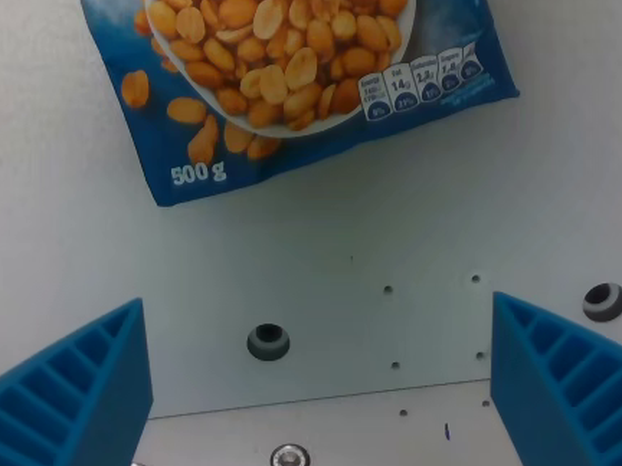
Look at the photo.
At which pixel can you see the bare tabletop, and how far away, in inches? column 19, row 189, 13 inches
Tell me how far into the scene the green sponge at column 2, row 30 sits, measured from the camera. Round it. not in the image
